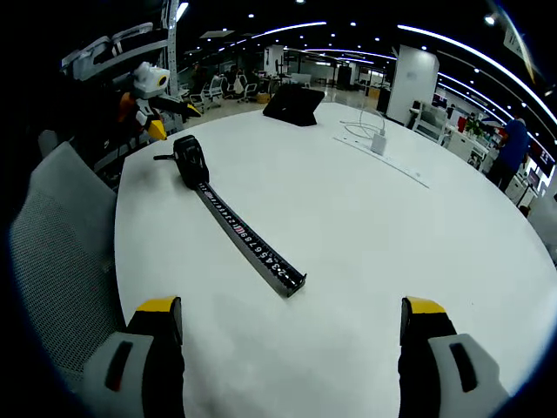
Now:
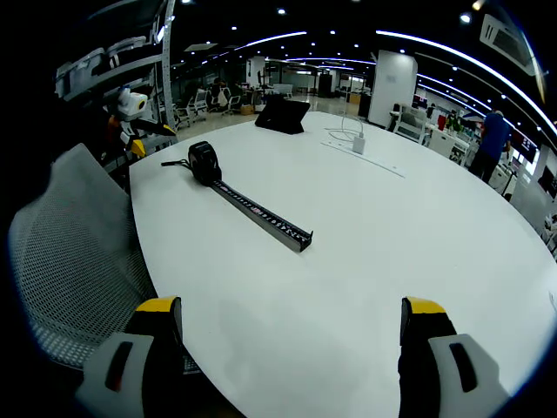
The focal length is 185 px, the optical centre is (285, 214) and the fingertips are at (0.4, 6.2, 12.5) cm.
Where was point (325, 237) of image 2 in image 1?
[324, 261]
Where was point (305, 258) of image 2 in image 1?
[293, 305]
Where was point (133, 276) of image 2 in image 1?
[103, 287]
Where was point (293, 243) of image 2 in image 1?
[280, 284]
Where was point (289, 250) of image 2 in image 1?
[274, 292]
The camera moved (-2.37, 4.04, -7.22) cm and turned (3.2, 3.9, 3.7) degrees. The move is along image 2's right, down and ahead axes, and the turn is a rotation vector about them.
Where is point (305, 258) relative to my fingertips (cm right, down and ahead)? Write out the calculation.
Same point in image 1: (293, 305)
Lens distortion: too large to triangulate
Depth ≈ 23.9 cm
Right of the camera = (x - centre x) · depth / focal length = (305 - 285) · 23.9 / 185 = 2.6 cm
Down from the camera = (y - centre y) · depth / focal length = (258 - 214) · 23.9 / 185 = 5.7 cm
From the fingertips = (right, down, depth) - fingertips = (2.6, 5.7, 23.9) - (0.4, 6.2, 12.5) = (2.2, -0.5, 11.4) cm
Between the fingers? no
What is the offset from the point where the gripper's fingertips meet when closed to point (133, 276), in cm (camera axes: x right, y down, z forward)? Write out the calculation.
Same point in image 1: (103, 287)
Lens distortion: too large to triangulate
Depth ≈ 19.7 cm
Right of the camera ≈ -22.8 cm
Down from the camera ≈ 9.4 cm
From the fingertips = (right, down, depth) - fingertips = (-22.8, 9.4, 19.7) - (0.4, 6.2, 12.5) = (-23.2, 3.2, 7.2) cm
Between the fingers? no
